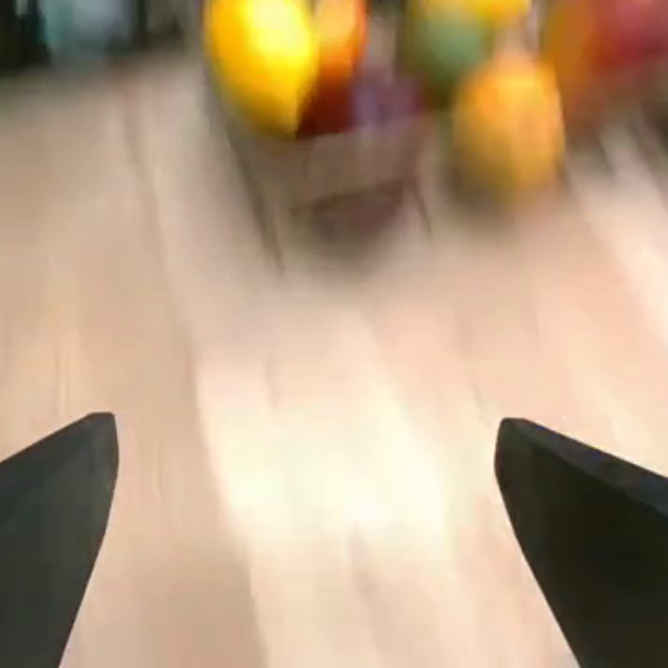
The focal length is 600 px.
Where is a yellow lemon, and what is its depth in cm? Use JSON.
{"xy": [260, 30], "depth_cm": 29.6}
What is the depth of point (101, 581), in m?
0.263
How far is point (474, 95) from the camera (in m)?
0.306
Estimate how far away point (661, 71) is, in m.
0.278
